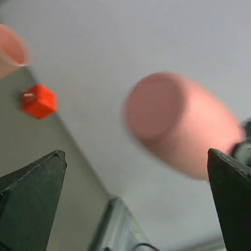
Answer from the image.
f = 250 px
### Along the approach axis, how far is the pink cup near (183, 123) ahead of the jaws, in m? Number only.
0.029

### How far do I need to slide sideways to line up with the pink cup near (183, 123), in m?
0.034 to the right

